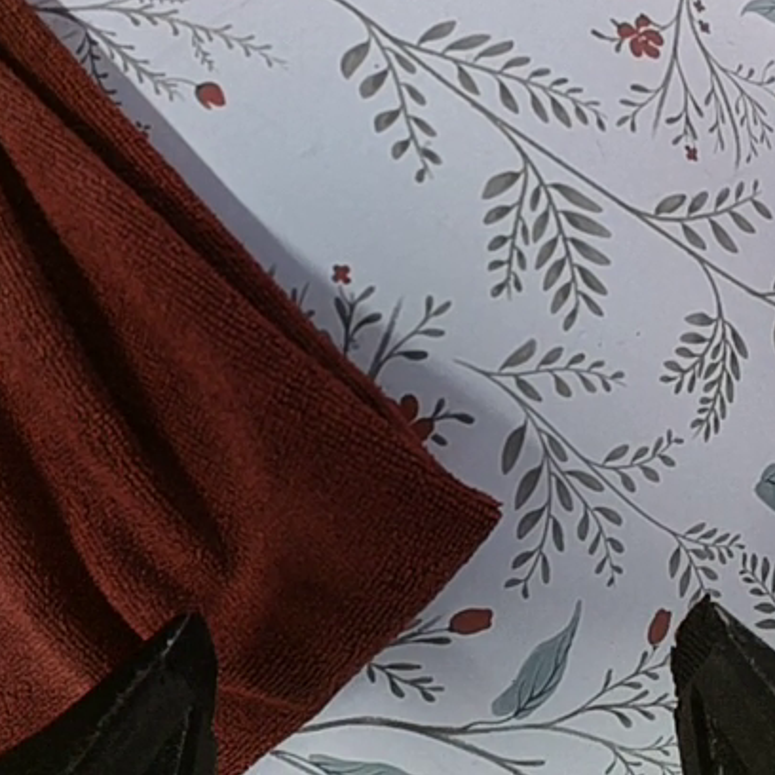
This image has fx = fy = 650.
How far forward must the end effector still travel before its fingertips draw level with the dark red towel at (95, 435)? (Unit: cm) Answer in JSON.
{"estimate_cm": 2}

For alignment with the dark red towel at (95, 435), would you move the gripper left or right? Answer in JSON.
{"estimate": "left"}

